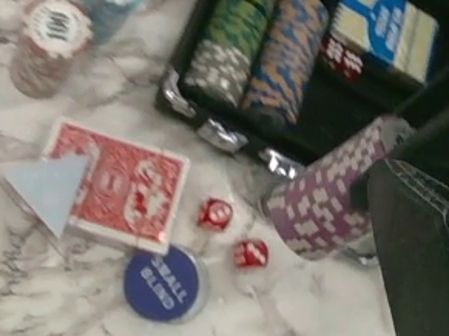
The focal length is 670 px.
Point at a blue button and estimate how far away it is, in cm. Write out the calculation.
Pixel: (164, 284)
Endpoints: (122, 291), (202, 279)
Size in pixels = sqrt((202 - 122)**2 + (291 - 279)**2) = 81 px
Actual size ~ 5.1 cm
Distance = focal length * actual size / size in pixels = 670 * 5.1 / 81 = 42.2 cm
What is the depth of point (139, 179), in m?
0.417
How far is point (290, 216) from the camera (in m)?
0.298
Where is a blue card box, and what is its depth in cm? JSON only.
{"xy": [377, 33], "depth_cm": 53.3}
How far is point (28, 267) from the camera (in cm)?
39.8
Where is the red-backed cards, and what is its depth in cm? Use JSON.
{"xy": [117, 180], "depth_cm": 41.3}
